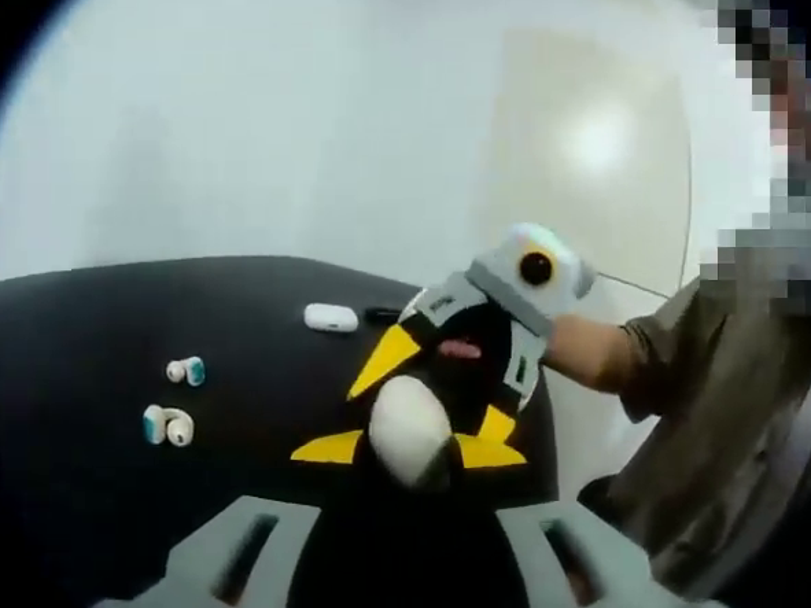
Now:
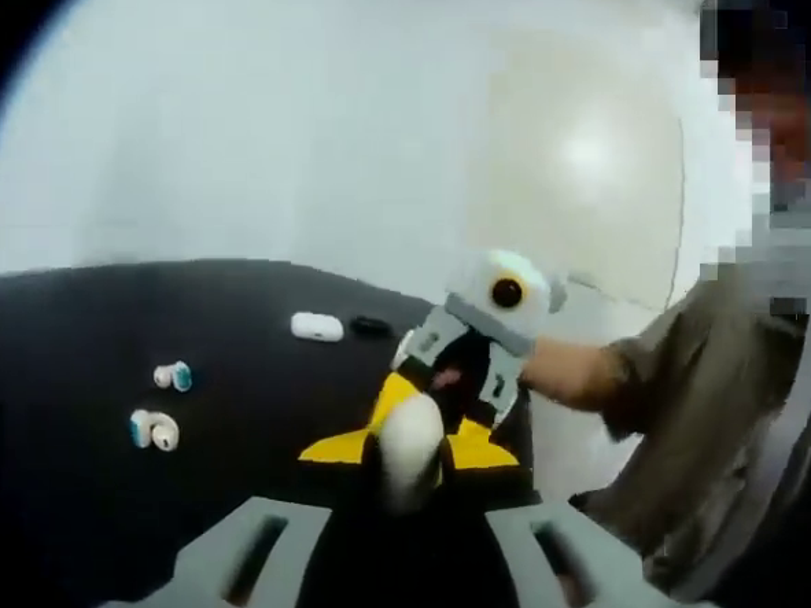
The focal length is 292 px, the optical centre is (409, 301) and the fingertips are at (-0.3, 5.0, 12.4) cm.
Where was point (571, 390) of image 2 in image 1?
[591, 370]
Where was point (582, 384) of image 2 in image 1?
[602, 364]
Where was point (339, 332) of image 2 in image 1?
[354, 323]
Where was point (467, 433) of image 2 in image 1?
[490, 424]
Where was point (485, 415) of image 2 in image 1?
[509, 401]
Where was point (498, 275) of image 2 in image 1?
[527, 248]
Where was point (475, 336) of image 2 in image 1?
[495, 310]
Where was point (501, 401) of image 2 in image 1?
[524, 385]
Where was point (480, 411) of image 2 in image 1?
[504, 394]
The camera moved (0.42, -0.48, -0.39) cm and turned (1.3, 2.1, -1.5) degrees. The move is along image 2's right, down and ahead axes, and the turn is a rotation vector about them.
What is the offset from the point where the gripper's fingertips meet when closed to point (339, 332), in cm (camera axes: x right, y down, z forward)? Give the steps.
In image 1: (354, 323)
Lens distortion: small
With the camera's turn undone = (354, 323) rotated by (-1.3, -2.1, 1.5) degrees = (342, 328)
Parallax in y = 328 - 332 = -4 px, too small to triangulate
Depth ≈ 31.6 cm
Right of the camera ≈ -7.8 cm
Down from the camera ≈ 3.5 cm
From the fingertips = (right, down, depth) - fingertips = (-7.8, 3.5, 31.6) - (-0.3, 5.0, 12.4) = (-7.5, -1.5, 19.2) cm
Between the fingers? no
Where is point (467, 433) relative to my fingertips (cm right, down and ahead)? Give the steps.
In image 1: (490, 424)
Lens distortion: small
With the camera's turn undone = (490, 424) rotated by (-1.3, -2.1, 1.5) degrees = (476, 433)
Parallax in x = 476 - 467 = 9 px, too small to triangulate
Depth ≈ 15.2 cm
Right of the camera ≈ 3.3 cm
Down from the camera ≈ 7.5 cm
From the fingertips = (right, down, depth) - fingertips = (3.3, 7.5, 15.2) - (-0.3, 5.0, 12.4) = (3.6, 2.5, 2.8) cm
Between the fingers? no
